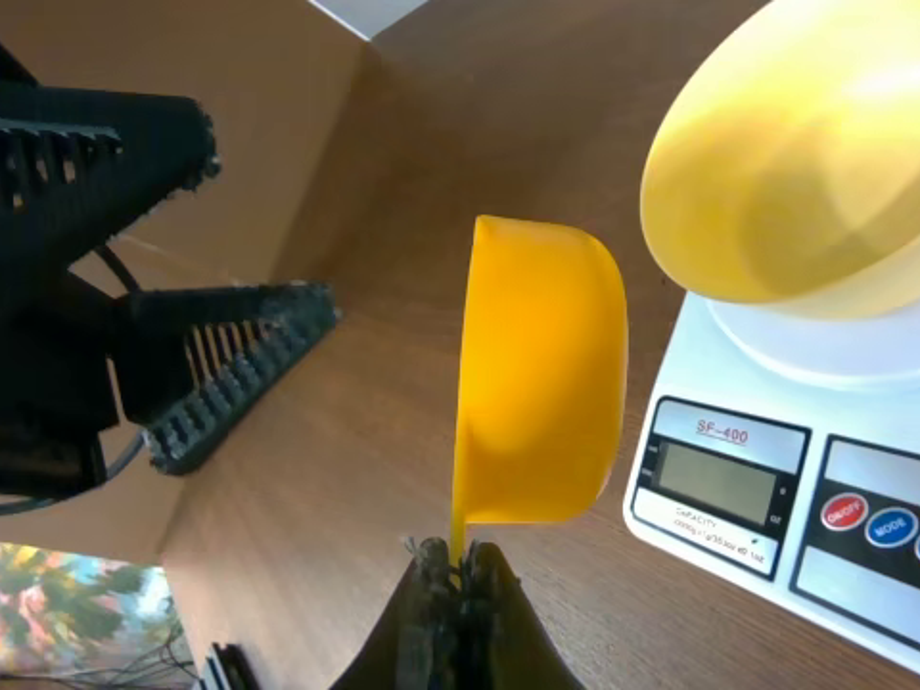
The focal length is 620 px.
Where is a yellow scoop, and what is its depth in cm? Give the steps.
Pixel: (543, 344)
Edges: (533, 521), (552, 225)
Apparent size = √((552 − 533)² + (521 − 225)²) = 297 px
Real size ≈ 5.3 cm
Depth = focal length × real size / apparent size = 620 × 5.3 / 297 = 11.1 cm
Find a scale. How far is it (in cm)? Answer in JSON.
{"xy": [859, 472], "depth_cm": 20.3}
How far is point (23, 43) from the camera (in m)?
0.719
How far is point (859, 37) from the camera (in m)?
0.212
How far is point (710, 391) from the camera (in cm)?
25.6
